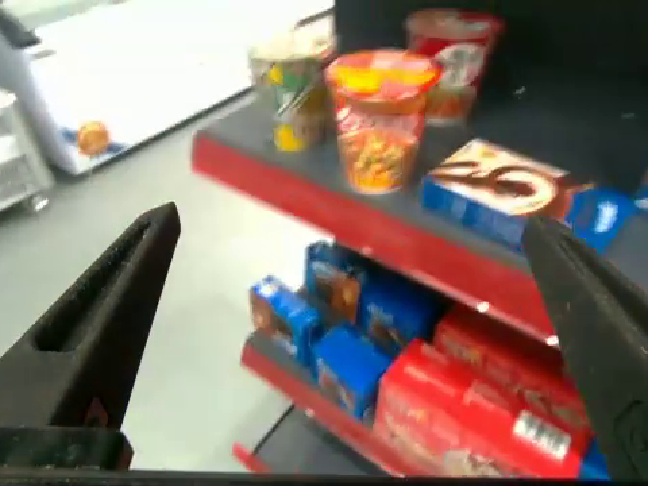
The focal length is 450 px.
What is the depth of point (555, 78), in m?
0.524
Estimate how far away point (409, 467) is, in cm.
63.6
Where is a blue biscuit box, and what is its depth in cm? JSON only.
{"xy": [353, 363], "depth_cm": 68.1}
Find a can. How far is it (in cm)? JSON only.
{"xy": [286, 58], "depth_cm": 41.3}
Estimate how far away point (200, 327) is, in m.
1.628
